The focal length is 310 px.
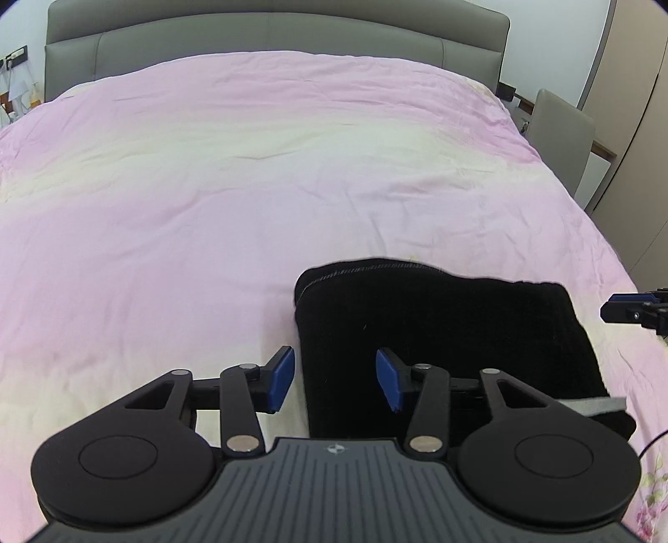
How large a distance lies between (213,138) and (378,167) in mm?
272

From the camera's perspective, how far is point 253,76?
576 mm

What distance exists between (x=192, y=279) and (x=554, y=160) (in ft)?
4.12

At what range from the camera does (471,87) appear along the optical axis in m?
0.74

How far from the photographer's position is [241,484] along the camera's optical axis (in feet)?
0.16

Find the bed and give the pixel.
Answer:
[251, 188]

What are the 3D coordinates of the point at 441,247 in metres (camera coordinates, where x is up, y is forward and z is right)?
(0.039, 0.360, 0.126)

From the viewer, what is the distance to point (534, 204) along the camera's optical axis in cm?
48.9

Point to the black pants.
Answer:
[439, 334]

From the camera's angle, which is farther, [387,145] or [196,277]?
[387,145]

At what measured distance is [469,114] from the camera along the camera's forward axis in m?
0.67

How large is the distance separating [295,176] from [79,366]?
34.6 centimetres

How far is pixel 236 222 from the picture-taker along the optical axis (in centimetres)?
33.4

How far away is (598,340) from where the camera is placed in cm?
31.9

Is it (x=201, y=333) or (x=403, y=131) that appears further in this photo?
(x=403, y=131)

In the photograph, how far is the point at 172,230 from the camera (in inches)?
12.38

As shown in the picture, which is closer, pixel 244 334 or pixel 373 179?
pixel 244 334

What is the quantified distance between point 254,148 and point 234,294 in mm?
263

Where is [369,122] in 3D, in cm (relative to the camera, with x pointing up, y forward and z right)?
(29.5, 52.5, 5.9)
